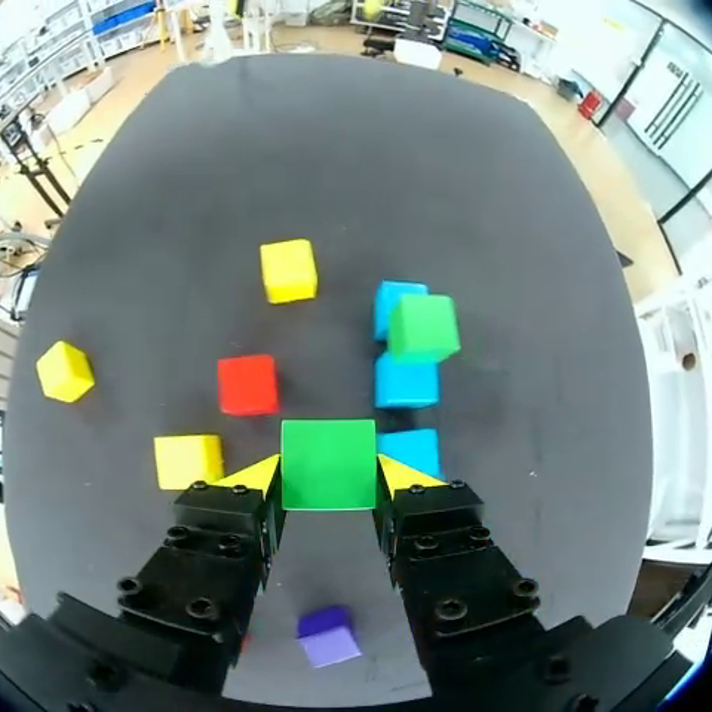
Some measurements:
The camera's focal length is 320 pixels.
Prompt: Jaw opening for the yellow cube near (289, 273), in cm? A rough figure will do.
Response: Best guess: 3 cm.

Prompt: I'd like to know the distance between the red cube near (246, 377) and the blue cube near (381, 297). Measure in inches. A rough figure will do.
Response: ~4 in

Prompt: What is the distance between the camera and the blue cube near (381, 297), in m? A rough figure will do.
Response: The depth is 0.19 m.

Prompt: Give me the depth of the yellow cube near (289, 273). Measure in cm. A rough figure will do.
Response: About 19 cm from the camera.

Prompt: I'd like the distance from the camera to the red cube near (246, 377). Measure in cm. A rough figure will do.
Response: It's roughly 17 cm from the lens.

